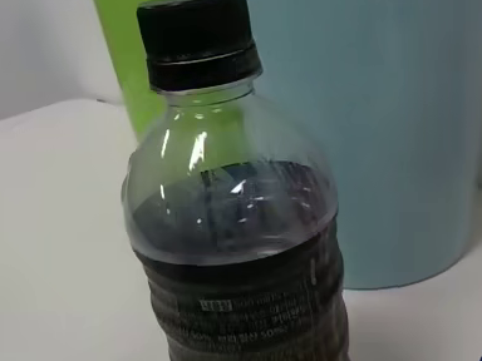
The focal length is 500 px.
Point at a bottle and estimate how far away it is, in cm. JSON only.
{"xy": [235, 236], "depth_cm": 13.5}
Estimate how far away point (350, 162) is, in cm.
26.2
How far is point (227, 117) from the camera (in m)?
0.14
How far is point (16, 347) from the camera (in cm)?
29.5
